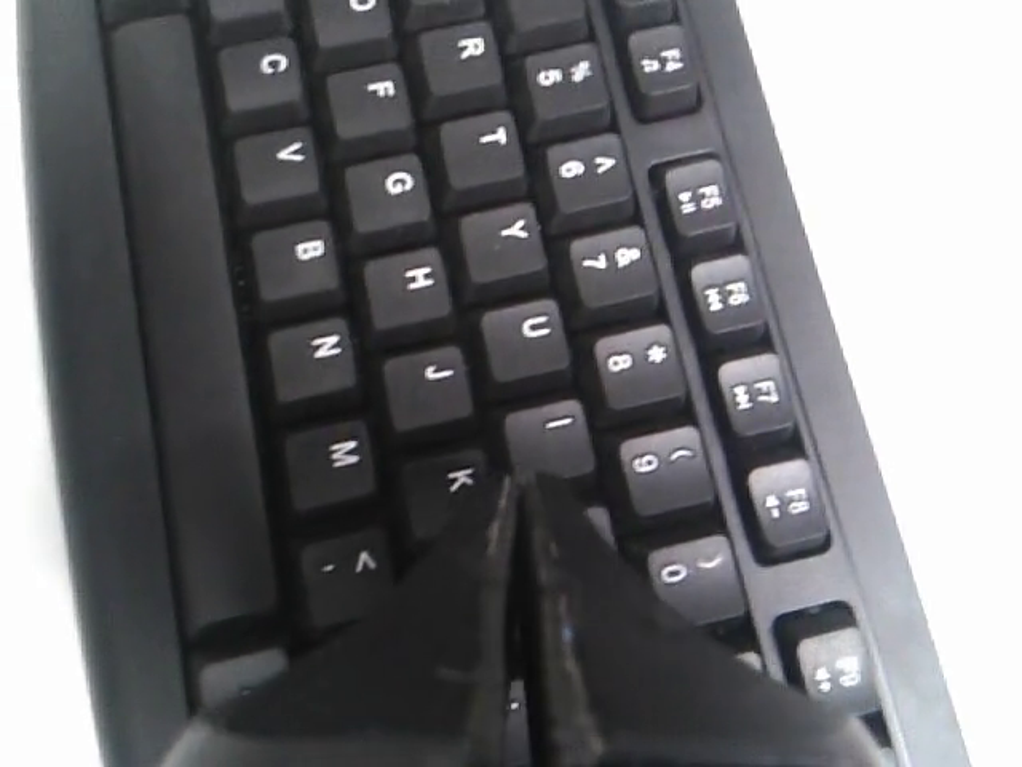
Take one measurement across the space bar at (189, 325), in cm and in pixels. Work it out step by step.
Real span ≈ 1.6 cm
Edges: (144, 332), (234, 320)
Span in pixels = √((234 − 144)² + (332 − 320)²) = 91 px
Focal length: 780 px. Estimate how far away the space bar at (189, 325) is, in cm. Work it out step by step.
Distance = focal length × real span / span in pixels = 780 × 1.6 / 91 = 13.7 cm
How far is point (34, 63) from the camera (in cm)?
15.4
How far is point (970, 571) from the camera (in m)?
0.158
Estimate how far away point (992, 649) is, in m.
0.157
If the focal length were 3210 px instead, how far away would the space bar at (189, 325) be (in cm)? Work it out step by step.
Distance = focal length × real span / span in pixels = 3210 × 1.6 / 91 = 56.4 cm
